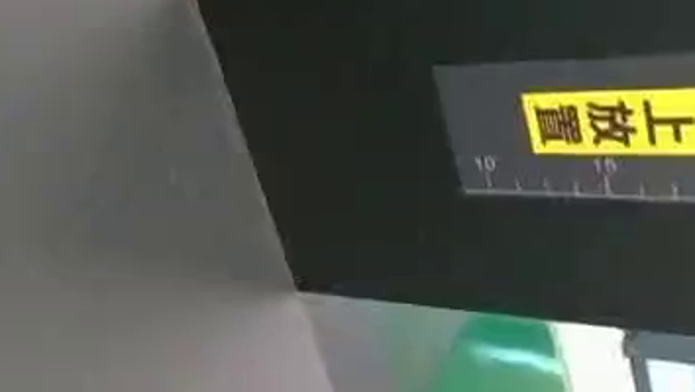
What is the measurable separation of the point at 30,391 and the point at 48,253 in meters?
0.042

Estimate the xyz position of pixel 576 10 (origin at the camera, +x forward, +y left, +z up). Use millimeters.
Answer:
(246, -66, 54)

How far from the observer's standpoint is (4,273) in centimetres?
24.9

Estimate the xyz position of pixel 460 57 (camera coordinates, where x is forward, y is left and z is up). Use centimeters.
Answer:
(27.3, -3.6, 4.5)

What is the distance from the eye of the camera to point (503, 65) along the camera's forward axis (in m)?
0.267

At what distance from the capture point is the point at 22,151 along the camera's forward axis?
0.828ft

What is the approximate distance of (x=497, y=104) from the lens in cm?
27.5

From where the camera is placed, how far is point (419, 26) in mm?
274

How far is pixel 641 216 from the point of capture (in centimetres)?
27.2

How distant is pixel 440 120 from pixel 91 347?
0.140 m

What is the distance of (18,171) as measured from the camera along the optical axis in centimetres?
25.2

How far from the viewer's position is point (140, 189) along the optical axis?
29.8cm

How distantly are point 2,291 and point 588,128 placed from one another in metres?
0.184

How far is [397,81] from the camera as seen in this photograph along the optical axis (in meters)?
0.289

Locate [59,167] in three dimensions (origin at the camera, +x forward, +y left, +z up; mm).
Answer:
(265, 93, 9)
